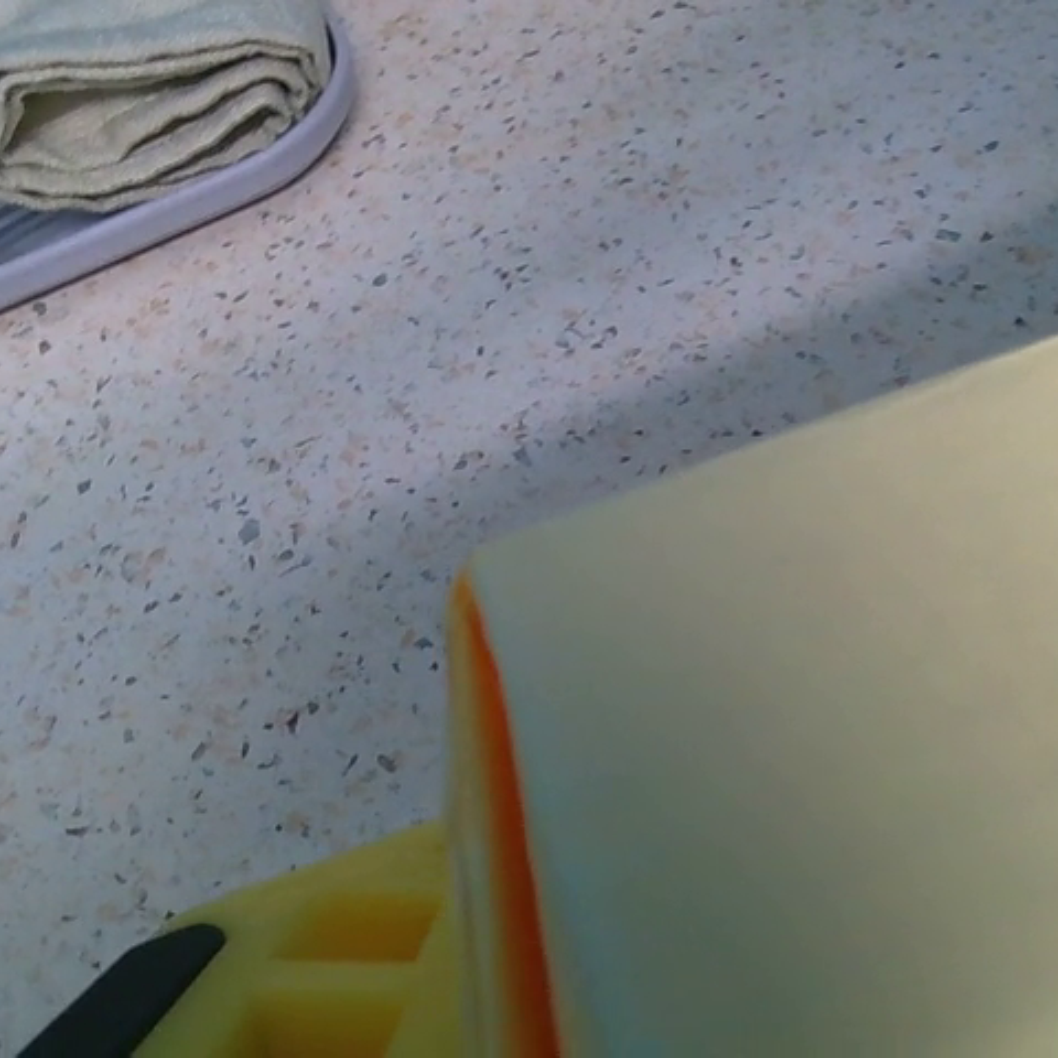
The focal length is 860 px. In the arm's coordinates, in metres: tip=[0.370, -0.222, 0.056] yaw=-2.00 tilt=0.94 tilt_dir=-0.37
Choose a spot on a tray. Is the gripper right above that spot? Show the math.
Tray: at (29, 254)
Going straight down, the gripper lands at: (606, 843)
Gap right in the image ~ -0.127 m
Gap up in the image ~ 0.121 m
Image right, in the arm's axes = (cos(yaw), sin(yaw)) = (cos(-2.00), sin(-2.00)) = (-0.416, -0.909)
Image up, in the arm's axes = (-sin(yaw), cos(yaw)) = (0.909, -0.416)
Move = gap right * image right + gap up * image up = -0.127 * (-0.416, -0.909) + 0.121 * (0.909, -0.416) = (0.163, 0.065) m
Target = tip + move = (0.370, -0.222) + (0.163, 0.065) = (0.533, -0.157) m
Length of the move = sqrt(0.163**2 + 0.065**2) = 0.175 m
Lined up (within 0.02 m)? 0.175 >= 0.02, so no
